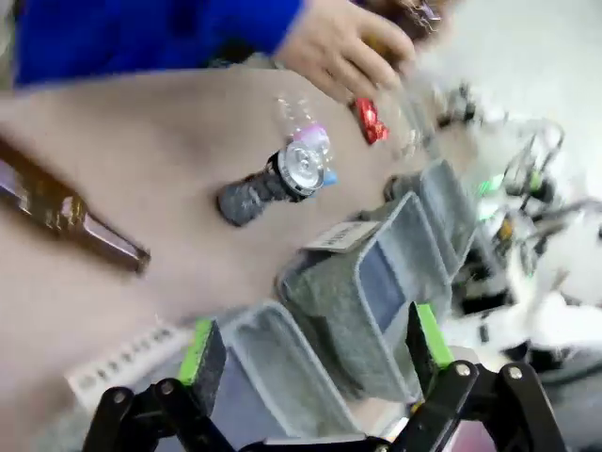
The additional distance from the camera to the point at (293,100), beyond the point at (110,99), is 0.26m.
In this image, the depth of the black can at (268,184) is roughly 0.35m.
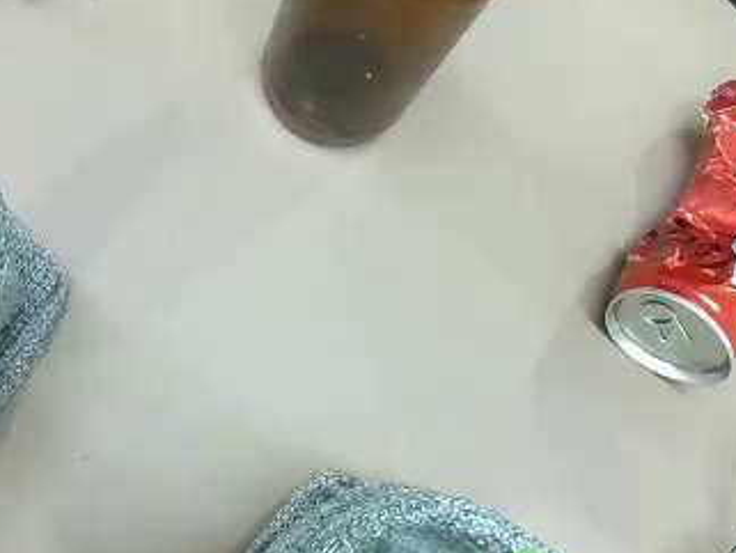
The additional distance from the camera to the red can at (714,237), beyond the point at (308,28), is 0.05m.
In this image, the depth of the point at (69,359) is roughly 0.25m.
